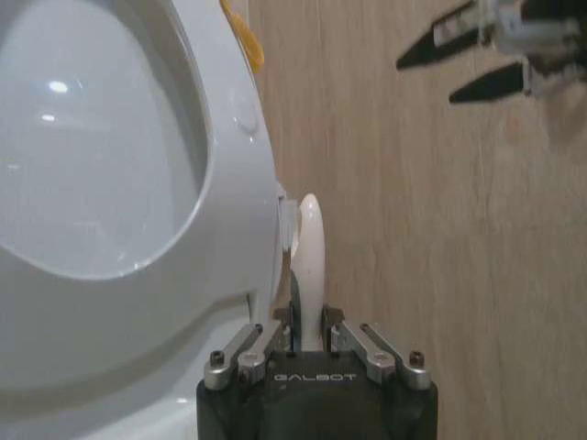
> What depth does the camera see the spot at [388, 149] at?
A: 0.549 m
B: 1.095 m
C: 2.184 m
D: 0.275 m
A: 0.549 m
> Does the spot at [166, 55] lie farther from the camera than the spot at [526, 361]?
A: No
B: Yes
A: No
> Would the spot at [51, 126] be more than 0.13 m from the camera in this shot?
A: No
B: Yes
B: Yes
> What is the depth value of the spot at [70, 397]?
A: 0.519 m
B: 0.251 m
B: 0.251 m
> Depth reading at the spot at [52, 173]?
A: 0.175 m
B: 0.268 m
B: 0.268 m
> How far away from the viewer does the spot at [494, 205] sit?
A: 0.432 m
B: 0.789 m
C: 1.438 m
A: 0.432 m
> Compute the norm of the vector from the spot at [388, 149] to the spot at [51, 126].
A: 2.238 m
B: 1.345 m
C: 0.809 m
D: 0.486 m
D: 0.486 m
